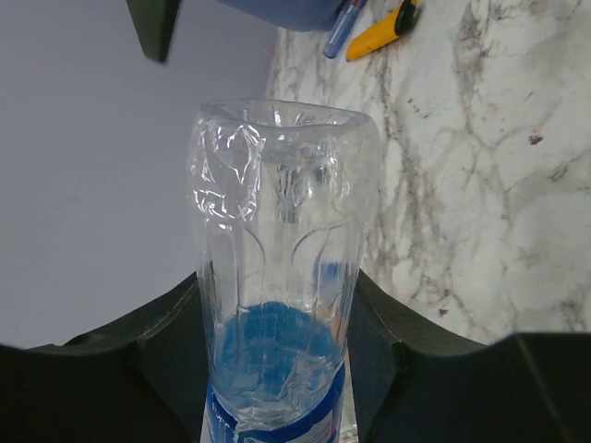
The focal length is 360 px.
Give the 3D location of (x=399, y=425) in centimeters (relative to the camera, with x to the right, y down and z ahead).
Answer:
(2.0, 4.0, 7.2)

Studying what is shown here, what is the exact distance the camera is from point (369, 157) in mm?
424

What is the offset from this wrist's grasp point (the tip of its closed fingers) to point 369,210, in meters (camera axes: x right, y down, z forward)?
(0.088, -0.036, 0.265)

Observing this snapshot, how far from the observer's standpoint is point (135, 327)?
8.3cm

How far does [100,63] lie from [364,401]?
2.549ft

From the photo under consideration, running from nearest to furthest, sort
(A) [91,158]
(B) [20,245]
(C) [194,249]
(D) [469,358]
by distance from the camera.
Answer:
(D) [469,358]
(B) [20,245]
(A) [91,158]
(C) [194,249]

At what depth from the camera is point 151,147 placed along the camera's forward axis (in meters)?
0.711

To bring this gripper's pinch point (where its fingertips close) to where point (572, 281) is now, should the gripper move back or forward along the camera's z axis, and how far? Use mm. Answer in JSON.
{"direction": "forward", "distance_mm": 77}

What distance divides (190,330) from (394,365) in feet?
0.197

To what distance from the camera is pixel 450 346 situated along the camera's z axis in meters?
0.069

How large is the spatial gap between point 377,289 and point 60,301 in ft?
2.249

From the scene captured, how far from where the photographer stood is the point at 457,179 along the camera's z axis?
1.041 feet

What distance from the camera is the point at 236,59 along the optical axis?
80.3cm

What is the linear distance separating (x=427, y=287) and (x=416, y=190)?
9.7 cm

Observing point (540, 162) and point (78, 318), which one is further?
point (78, 318)

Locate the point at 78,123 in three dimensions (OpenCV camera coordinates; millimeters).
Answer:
(-400, -187, 652)

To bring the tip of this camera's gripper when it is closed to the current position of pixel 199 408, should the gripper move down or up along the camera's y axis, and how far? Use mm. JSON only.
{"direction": "down", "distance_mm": 39}

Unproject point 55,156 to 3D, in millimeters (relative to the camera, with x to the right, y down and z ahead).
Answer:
(-428, -123, 632)

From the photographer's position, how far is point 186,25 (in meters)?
0.754

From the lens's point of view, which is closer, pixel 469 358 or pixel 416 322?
pixel 469 358

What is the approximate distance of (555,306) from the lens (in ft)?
0.759

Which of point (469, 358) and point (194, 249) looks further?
point (194, 249)

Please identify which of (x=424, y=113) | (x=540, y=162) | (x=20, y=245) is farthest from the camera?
(x=20, y=245)

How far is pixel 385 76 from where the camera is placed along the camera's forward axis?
0.438 m

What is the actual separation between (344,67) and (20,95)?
1.798 ft

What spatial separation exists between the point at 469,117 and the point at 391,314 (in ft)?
0.938

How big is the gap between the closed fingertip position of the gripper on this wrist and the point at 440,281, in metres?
0.212
